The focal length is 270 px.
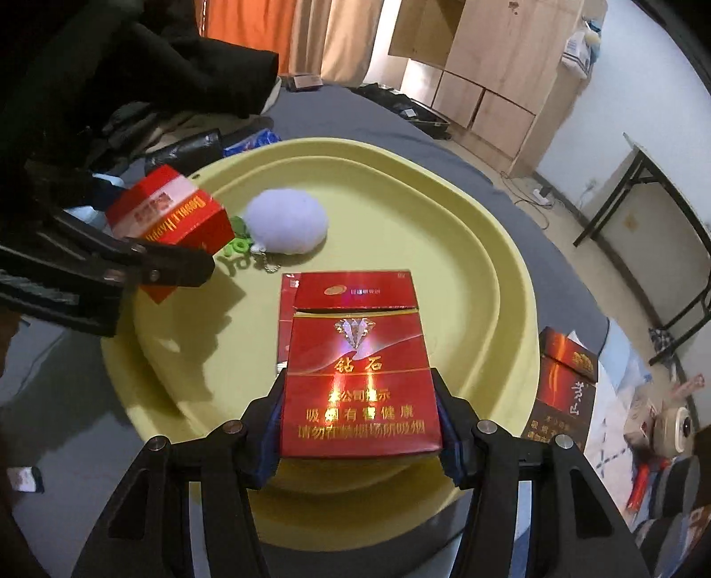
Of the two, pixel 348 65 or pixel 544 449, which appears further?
pixel 348 65

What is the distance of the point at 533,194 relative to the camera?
4.637 feet

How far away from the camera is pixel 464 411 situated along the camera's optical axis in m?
0.084

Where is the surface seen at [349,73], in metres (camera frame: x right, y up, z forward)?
(-0.048, 1.564, 1.417)

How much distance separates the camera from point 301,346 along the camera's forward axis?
105 millimetres

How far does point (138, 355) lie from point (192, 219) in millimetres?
75

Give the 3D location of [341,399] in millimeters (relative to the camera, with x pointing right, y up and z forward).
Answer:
(-5, -33, 90)

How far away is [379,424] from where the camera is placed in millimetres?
84

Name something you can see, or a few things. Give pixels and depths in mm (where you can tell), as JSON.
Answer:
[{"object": "diamond pack", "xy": [360, 378], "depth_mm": 96}, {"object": "plush ball", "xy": [286, 219]}]

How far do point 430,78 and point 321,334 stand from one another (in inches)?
77.76

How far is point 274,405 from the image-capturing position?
3.36 inches

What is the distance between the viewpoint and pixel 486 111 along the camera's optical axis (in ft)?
3.793

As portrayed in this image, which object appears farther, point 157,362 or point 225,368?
point 225,368

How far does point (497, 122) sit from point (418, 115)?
20.74 inches

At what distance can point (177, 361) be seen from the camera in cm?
12.6

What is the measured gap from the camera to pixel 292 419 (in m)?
0.084

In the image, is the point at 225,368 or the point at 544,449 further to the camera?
the point at 225,368

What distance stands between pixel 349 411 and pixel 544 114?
1.633 meters
